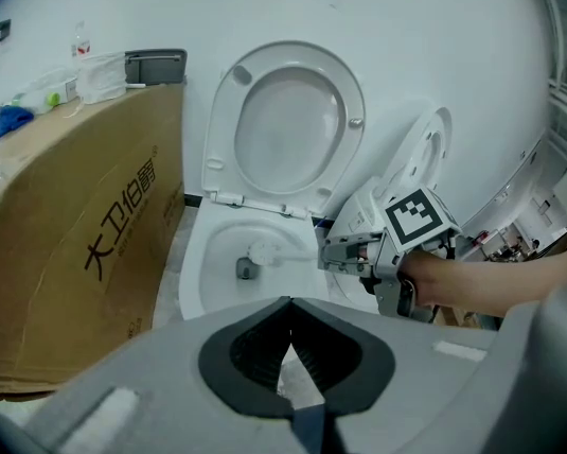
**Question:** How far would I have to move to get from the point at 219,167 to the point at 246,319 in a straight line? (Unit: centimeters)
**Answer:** Around 36cm

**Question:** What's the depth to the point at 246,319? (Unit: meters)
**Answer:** Around 0.08m

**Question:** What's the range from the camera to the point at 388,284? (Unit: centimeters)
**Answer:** Around 18cm

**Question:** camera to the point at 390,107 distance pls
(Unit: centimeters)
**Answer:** Around 52cm

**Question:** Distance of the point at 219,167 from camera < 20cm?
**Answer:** No

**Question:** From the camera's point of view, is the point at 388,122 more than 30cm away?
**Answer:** Yes

